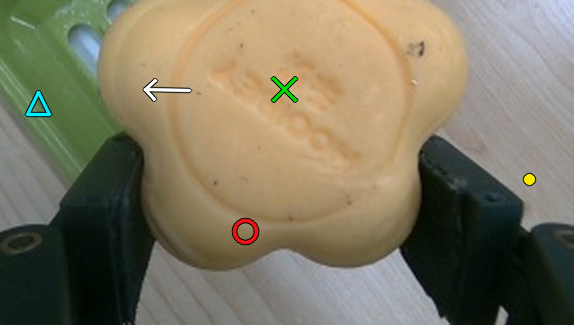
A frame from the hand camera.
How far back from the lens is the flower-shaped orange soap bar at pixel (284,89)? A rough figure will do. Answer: 7 cm
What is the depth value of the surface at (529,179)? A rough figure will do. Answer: 20 cm
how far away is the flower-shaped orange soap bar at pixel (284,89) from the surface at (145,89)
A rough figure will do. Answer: 2 cm
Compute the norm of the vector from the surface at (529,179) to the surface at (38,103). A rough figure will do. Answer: 19 cm
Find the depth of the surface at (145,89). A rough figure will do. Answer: 7 cm
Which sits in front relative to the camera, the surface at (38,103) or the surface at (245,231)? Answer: The surface at (245,231)
